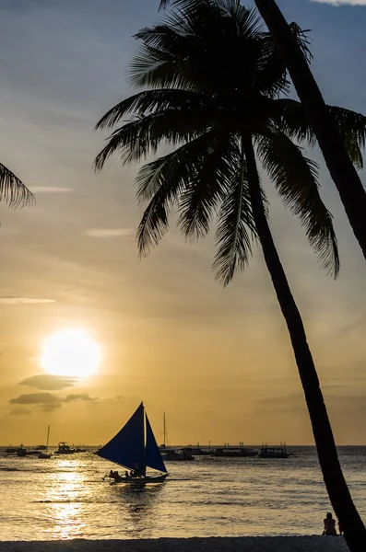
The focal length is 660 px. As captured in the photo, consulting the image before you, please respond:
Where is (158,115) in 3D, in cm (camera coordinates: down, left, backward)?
(-364, 56, -1498)

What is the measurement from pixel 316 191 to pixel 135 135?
168 inches

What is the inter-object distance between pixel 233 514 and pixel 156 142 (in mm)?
47737

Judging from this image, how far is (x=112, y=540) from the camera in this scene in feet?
54.3

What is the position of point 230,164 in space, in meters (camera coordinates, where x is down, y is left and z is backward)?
(-2.58, -1.10, -15.20)

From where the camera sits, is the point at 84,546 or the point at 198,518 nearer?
the point at 84,546

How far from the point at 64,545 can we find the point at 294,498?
6374 centimetres

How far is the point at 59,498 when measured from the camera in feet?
250

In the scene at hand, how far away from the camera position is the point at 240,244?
16.6 m

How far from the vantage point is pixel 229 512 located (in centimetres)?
5803

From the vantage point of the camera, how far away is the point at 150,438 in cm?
7531

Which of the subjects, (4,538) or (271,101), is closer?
(271,101)

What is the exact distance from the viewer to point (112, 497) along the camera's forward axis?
76125 mm

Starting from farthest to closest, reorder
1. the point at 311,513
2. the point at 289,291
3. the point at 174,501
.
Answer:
1. the point at 174,501
2. the point at 311,513
3. the point at 289,291

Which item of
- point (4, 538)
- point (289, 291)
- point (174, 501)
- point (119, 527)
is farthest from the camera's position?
point (174, 501)

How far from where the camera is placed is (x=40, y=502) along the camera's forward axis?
68438 millimetres

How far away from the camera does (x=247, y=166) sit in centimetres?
1451

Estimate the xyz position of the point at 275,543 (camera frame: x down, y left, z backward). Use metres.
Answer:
(6.35, -2.19, -15.69)

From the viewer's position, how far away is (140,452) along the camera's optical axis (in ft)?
244

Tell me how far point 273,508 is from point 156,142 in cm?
5470

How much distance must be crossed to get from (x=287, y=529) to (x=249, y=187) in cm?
3851

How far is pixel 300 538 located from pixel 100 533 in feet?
98.0

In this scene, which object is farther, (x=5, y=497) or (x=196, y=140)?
(x=5, y=497)
